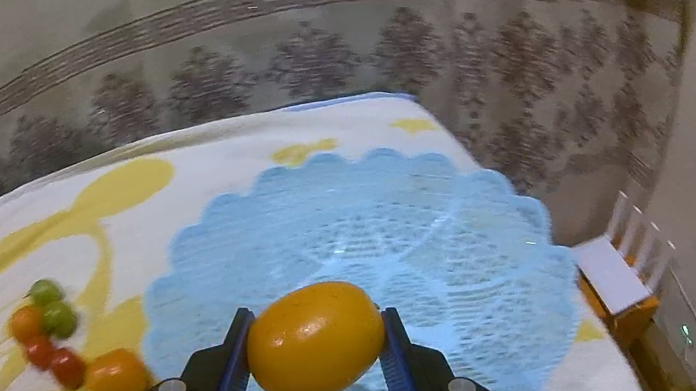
Q: If you push the orange tomato at (118, 376) toward the centre of the photo, on which side of it are you, right or left? Answer in JSON.
A: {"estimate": "left"}
Q: After rotating the image a quarter turn to the left, would the green fruit at (44, 292) sit below or above the orange fruit at (312, 343)? Answer in JSON.
A: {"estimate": "below"}
Q: Suppose a laser rangefinder on the camera measures both. Which reflection returns sooner, the green fruit at (44, 292) or the orange fruit at (312, 343)? Answer in JSON.
A: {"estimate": "the orange fruit"}
Q: Pulled directly away from the camera, would the orange tomato at (118, 376) lead the way ahead of the orange fruit at (312, 343)? Answer in JSON.
A: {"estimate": "yes"}
Q: If a visual-servo error is the orange tomato at (118, 376)'s pixel position minus the orange fruit at (312, 343)'s, does the x part of that error point right or left? Answer in JSON.
A: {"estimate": "left"}
